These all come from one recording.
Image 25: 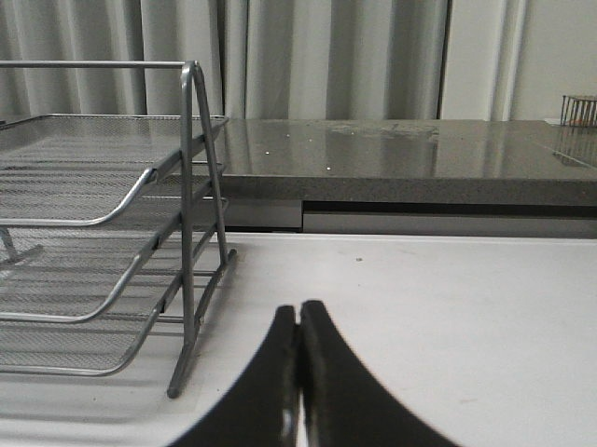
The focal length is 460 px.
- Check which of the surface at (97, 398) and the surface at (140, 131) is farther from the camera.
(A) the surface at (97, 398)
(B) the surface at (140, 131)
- B
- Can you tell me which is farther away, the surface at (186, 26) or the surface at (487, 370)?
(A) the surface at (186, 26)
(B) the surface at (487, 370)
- A
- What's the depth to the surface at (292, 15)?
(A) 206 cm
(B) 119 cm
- B
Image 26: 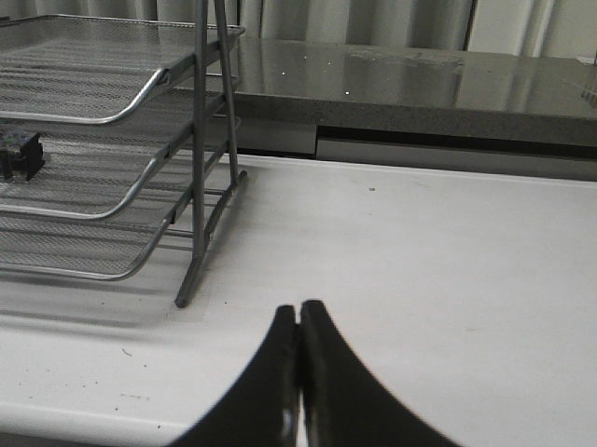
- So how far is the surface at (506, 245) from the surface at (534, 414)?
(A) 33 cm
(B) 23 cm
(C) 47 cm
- B
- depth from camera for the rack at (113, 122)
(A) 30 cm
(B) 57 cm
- A
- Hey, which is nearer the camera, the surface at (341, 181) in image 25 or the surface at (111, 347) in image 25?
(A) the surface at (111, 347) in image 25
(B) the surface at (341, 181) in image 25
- A
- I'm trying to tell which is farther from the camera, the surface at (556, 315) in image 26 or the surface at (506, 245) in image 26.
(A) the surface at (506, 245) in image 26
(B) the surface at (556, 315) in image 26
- A
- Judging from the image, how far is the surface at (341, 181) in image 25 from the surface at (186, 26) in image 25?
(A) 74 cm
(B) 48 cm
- A
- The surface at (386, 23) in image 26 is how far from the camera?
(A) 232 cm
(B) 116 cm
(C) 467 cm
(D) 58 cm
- B
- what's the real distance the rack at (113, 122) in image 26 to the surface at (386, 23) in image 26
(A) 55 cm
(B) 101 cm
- B
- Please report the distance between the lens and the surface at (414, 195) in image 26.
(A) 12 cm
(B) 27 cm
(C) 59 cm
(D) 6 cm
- C
